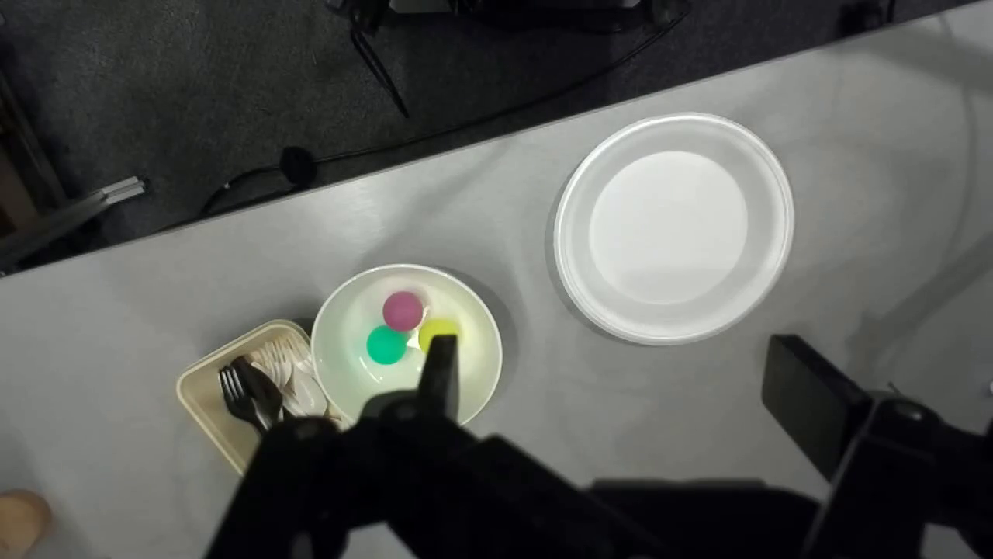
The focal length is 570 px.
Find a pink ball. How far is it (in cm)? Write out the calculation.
Position in the image: (403, 310)
Endpoints: (394, 330), (413, 292)
Size in the image = sqrt((413 - 394)^2 + (330 - 292)^2) = 42 px
Actual size: about 4.1 cm
Depth = focal length * actual size / size in the image = 570 * 4.1 / 42 = 55.6 cm
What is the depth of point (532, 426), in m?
0.631
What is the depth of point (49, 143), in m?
1.319
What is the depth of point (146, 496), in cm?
66.4
